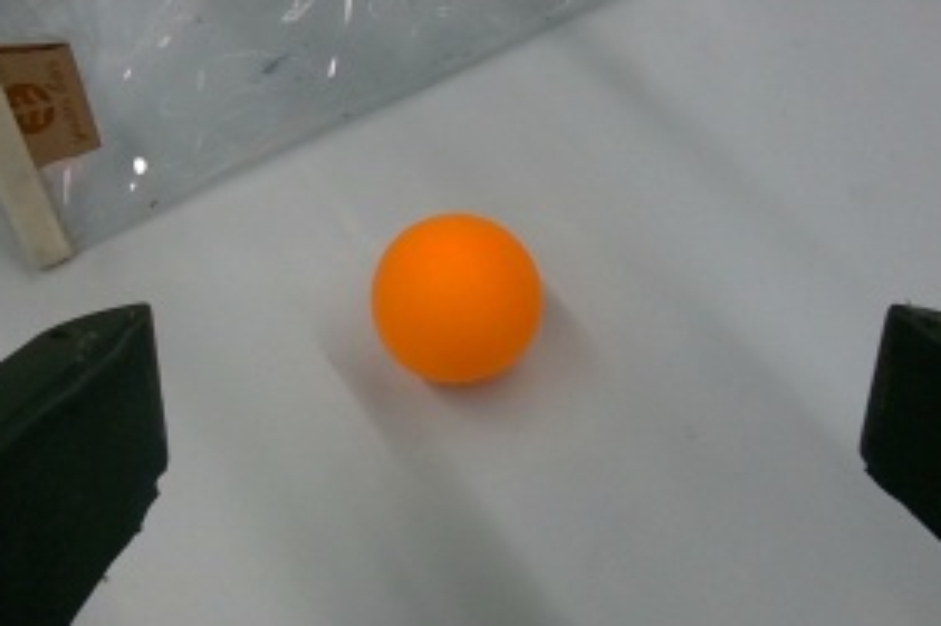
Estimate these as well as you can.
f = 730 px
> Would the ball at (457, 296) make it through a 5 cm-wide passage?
yes
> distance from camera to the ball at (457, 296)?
15.5 cm, roughly.
